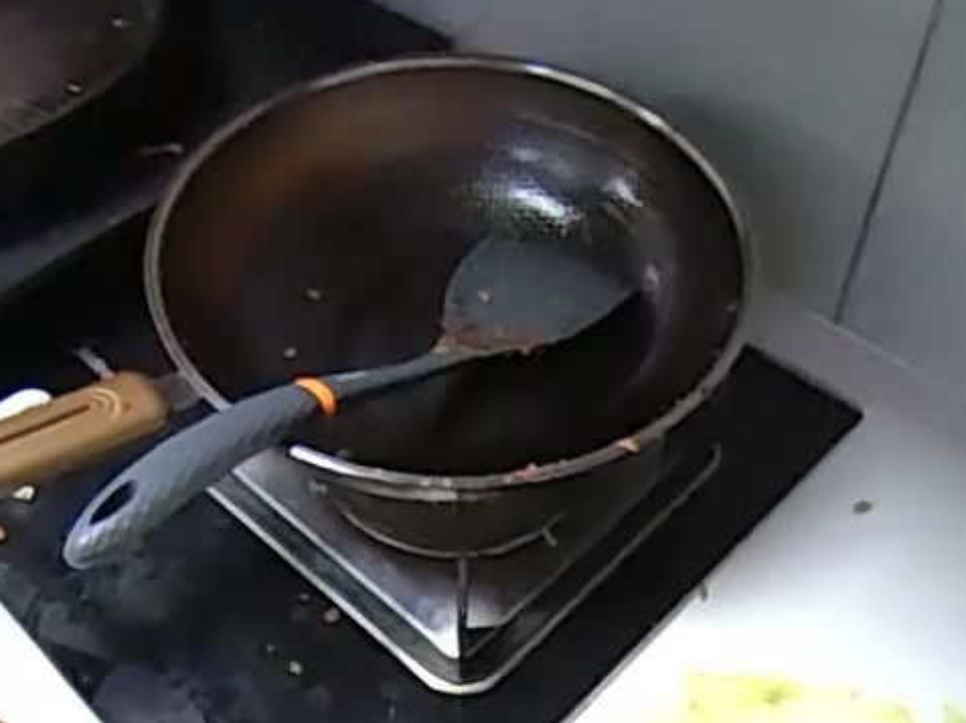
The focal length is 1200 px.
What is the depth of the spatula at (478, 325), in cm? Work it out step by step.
Edge pixels: (62, 547), (620, 279)
True size ≈ 29.9 cm
Size in pixels = √((620 − 62)² + (547 − 279)²) = 619 px
Distance from the camera = focal length × true size ÷ size in pixels = 1200 × 29.9 ÷ 619 = 58.0 cm
